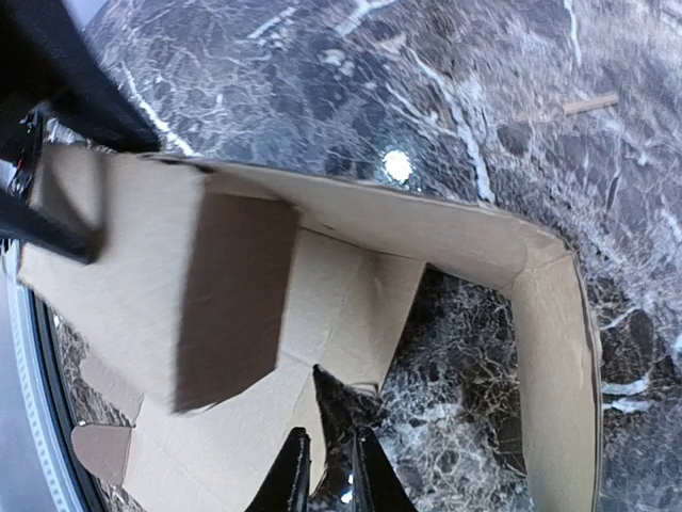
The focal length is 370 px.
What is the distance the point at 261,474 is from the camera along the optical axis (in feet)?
0.529

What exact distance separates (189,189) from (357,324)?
103 mm

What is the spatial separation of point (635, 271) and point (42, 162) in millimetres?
229

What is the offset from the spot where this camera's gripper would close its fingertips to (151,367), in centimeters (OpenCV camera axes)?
(-4.4, -2.5, -1.4)

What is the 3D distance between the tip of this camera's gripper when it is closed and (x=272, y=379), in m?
0.080

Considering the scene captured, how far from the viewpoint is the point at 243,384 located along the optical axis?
0.329ft

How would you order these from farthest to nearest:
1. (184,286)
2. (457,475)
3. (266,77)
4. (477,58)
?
1. (266,77)
2. (477,58)
3. (457,475)
4. (184,286)

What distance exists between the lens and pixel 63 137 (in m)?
0.339

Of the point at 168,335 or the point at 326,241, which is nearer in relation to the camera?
the point at 168,335

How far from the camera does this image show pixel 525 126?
5.46 inches

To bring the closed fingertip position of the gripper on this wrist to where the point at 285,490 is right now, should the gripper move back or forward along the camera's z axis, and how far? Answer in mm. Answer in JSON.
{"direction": "back", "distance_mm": 31}

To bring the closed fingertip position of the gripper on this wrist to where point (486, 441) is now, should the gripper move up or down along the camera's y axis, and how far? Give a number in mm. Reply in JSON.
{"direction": "down", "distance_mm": 22}

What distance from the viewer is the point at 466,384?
13.3 centimetres

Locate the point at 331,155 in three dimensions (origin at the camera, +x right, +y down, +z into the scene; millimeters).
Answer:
(0, -50, 177)

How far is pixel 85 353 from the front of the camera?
0.241m

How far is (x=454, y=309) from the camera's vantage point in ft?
0.461

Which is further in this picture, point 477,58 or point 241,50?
point 241,50

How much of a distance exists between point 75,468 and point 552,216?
39.9cm

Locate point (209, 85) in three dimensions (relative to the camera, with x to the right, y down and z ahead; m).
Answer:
(-0.086, -0.121, 0.230)

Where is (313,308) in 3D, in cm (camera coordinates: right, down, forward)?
(-0.8, 2.4, 16.5)

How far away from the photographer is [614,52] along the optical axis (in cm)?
12.3

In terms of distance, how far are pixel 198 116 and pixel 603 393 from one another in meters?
0.274

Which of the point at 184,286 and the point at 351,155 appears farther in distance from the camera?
the point at 351,155

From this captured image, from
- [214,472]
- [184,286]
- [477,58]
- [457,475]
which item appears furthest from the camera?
[214,472]

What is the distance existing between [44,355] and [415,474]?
35.3 centimetres

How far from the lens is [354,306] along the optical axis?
0.517ft

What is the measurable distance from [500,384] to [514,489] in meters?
0.047
